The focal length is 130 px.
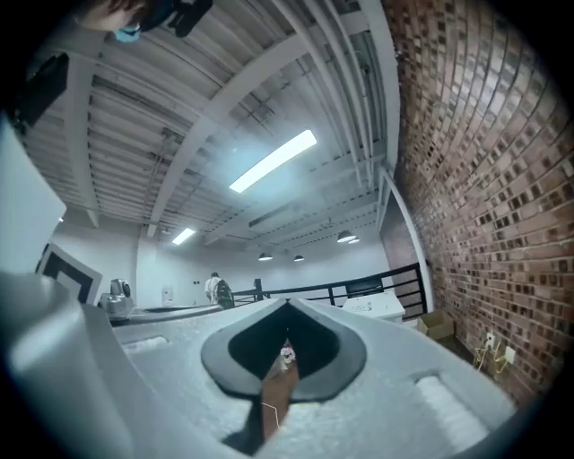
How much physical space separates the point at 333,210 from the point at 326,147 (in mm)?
2363

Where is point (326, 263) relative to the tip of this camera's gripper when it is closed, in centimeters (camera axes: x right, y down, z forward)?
(213.3, 174.5, 709.5)

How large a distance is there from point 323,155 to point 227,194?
6.734 feet

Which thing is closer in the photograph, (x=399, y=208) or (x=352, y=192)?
(x=399, y=208)

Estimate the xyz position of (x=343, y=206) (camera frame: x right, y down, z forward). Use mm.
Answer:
(1692, -729, 3916)

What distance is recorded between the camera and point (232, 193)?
268.9cm

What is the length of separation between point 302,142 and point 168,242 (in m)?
4.874

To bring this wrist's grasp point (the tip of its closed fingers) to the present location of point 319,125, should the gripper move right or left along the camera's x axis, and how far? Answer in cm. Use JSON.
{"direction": "right", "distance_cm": 44.8}

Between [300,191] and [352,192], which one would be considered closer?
[300,191]

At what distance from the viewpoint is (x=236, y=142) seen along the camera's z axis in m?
1.628

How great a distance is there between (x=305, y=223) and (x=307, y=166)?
240.2 cm

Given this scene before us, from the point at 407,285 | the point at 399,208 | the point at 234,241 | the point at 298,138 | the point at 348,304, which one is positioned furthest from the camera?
the point at 234,241

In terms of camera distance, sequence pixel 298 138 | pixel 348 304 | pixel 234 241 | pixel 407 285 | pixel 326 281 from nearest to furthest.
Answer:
1. pixel 298 138
2. pixel 348 304
3. pixel 407 285
4. pixel 234 241
5. pixel 326 281

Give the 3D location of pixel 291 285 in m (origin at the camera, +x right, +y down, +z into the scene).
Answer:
(0.151, 3.079, 7.261)

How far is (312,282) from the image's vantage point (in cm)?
713.2

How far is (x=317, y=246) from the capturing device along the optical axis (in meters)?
7.489

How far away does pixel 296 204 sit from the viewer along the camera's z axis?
342.0 centimetres

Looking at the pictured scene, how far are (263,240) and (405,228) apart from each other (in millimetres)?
4696

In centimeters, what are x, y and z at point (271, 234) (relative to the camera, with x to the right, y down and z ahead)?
(-66.4, 15.2, 524.4)

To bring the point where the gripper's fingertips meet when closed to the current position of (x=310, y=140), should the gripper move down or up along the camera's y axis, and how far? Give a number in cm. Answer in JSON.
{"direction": "up", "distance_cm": 93.5}

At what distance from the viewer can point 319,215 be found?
430.0 cm

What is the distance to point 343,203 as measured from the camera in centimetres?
394.4

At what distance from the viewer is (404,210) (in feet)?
5.186

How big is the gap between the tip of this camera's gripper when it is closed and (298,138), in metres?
1.393

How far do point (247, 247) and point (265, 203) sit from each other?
133.45 inches

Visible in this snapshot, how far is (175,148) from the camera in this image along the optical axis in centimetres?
139.7
